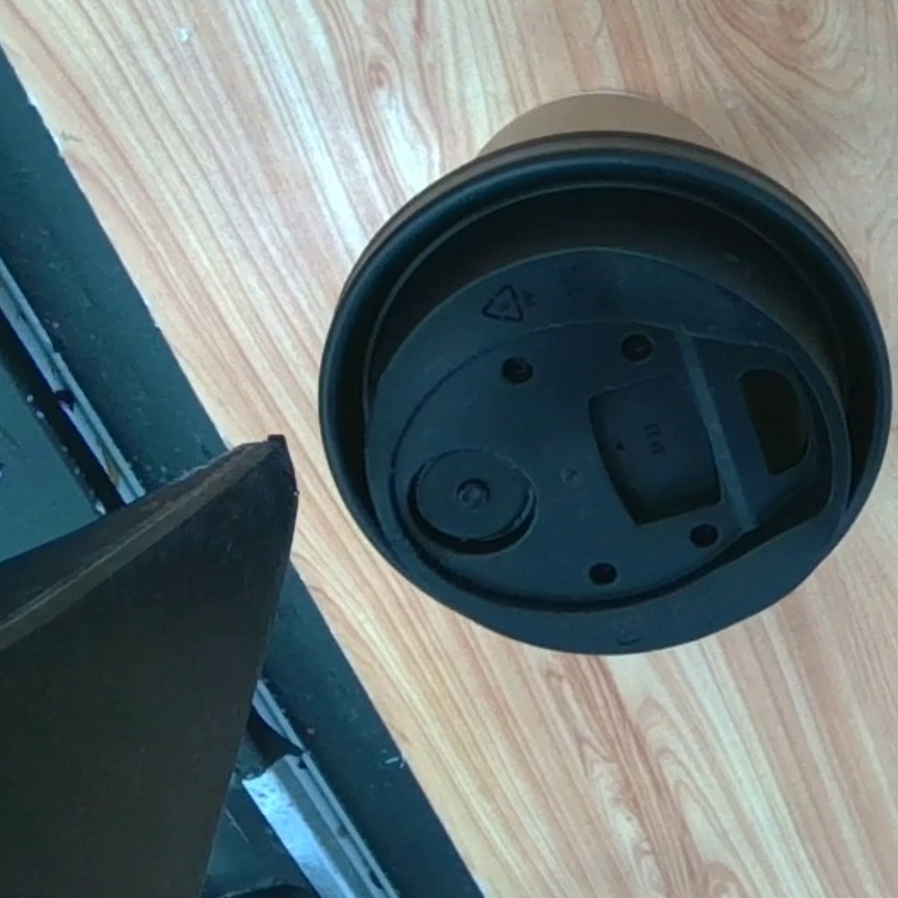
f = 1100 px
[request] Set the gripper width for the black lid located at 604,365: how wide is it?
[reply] Approx. 8.5 cm.
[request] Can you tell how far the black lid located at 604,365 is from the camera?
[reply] Approx. 15.4 cm.
